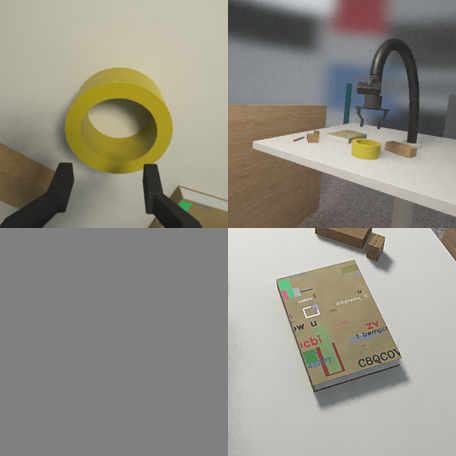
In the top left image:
nearest to tool tip (the box located at (8, 175) vs the roll of tape located at (119, 148))	roll of tape
